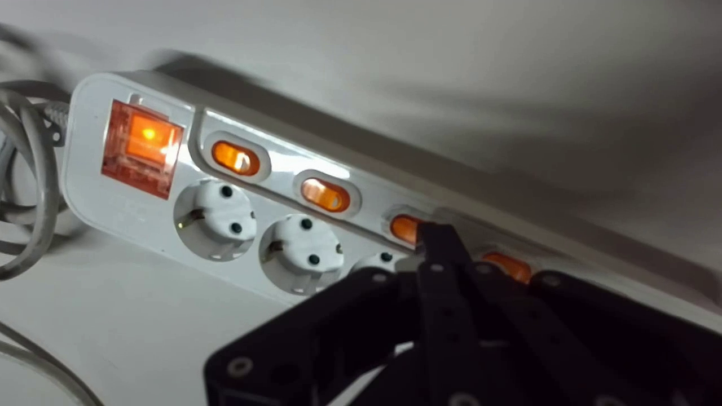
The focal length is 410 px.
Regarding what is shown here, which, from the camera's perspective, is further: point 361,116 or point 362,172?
point 361,116

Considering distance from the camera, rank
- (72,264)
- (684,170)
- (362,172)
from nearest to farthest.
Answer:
1. (362,172)
2. (684,170)
3. (72,264)

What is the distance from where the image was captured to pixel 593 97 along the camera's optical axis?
0.620 ft

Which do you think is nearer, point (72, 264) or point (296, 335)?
point (296, 335)

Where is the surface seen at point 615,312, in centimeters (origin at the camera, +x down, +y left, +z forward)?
(2.7, -6.5, 10.6)

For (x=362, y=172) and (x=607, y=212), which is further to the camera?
(x=607, y=212)

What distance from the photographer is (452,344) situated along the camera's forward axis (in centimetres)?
8.7

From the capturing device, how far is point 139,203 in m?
0.187

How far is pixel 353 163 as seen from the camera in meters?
0.176

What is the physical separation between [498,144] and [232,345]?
0.156 meters

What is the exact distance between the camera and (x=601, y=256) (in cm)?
18.8

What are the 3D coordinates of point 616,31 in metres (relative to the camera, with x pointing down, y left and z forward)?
(-0.076, -0.110, 0.180)

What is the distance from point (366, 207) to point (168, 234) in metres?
0.093

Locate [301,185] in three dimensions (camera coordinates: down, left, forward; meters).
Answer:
(-0.009, 0.026, 0.176)

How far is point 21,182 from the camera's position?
23.9 cm

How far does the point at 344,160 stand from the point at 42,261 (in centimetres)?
21.2

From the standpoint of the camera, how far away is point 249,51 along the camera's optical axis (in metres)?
0.201

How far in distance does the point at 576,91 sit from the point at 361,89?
99 millimetres

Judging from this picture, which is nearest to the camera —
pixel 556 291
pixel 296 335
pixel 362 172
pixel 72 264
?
pixel 296 335

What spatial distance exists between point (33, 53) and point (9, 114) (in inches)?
1.61

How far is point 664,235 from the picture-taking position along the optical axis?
20.4 cm

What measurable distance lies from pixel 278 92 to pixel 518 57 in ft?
0.374

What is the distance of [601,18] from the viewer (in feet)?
0.588
